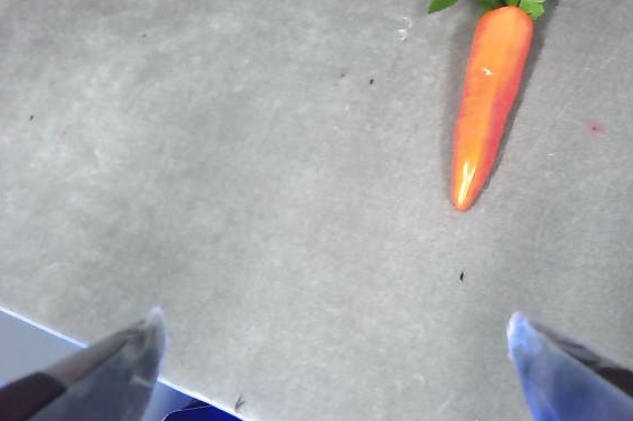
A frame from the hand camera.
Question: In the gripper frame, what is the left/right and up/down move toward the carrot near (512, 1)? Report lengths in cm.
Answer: Right 11.9 cm; up 9.4 cm.

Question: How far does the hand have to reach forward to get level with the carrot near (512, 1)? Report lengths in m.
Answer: 0.268 m.

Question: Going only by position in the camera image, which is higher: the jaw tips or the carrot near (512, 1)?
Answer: The carrot near (512, 1).

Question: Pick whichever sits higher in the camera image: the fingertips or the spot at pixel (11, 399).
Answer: The fingertips.

